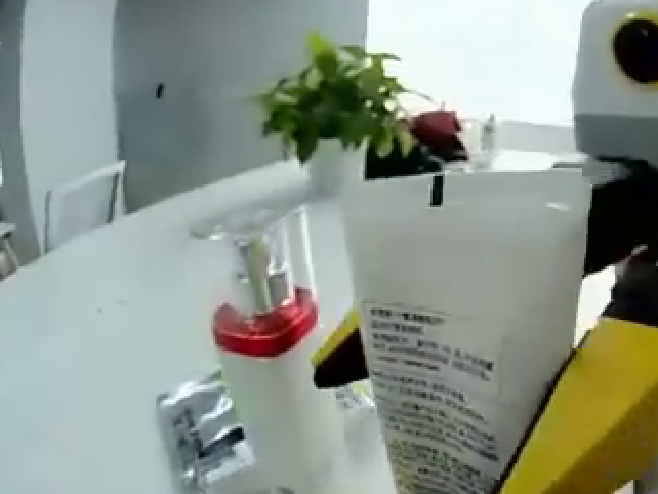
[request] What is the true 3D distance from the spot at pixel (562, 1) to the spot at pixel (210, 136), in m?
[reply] About 2.248 metres.
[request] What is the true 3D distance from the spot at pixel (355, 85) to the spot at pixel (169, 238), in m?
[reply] About 0.497 metres.
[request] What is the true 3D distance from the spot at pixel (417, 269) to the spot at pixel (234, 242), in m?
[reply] About 0.087 metres.
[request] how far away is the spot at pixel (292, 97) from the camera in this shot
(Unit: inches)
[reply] About 37.9 inches.
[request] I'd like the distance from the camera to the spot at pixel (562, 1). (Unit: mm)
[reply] About 1788 millimetres.
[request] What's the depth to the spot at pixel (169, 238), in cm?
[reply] About 80.8 centimetres.
